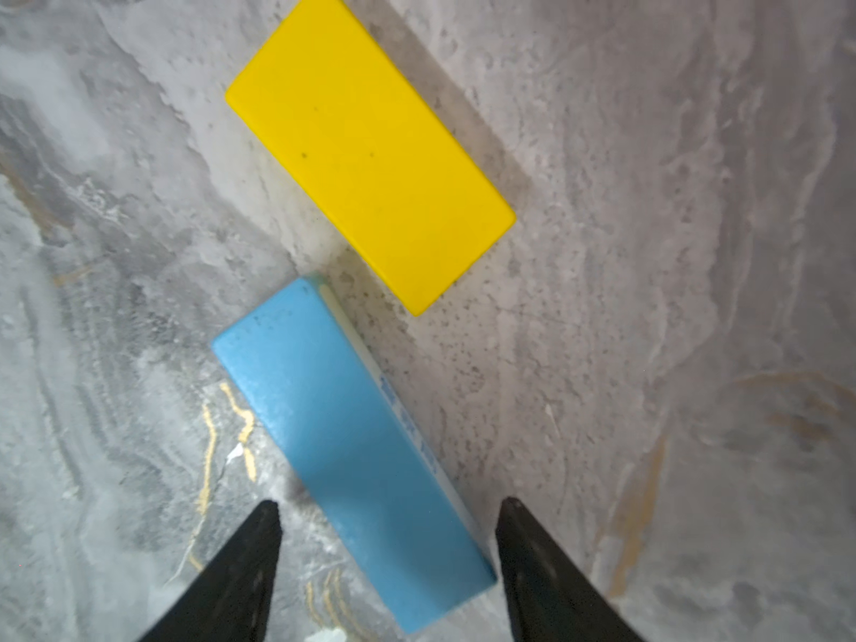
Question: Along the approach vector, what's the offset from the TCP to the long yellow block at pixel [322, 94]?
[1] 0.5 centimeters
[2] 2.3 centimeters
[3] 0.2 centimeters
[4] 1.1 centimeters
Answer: [2]

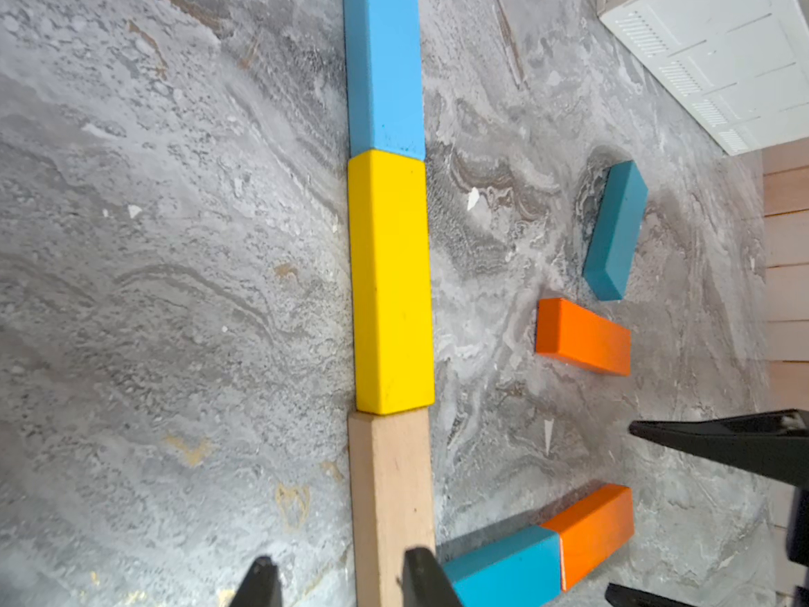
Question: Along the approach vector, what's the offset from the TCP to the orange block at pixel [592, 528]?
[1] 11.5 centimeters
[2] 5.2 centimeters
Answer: [1]

